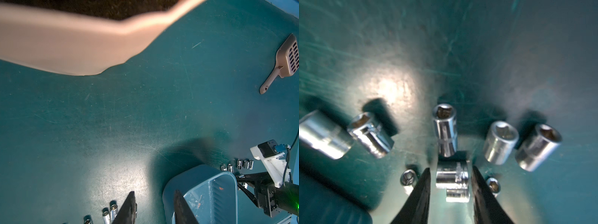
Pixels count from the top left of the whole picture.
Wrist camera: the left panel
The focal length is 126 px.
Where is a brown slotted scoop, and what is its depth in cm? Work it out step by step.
Location: (287, 58)
Edges: (275, 63), (295, 72)
Apparent size = √((295 − 275)² + (72 − 63)²) = 22 px
Real size ≈ 6.4 cm
Depth = focal length × real size ÷ apparent size = 126 × 6.4 ÷ 22 = 36.7 cm
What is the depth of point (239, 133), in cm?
34.9
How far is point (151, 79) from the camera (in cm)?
22.8
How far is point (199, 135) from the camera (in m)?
0.29
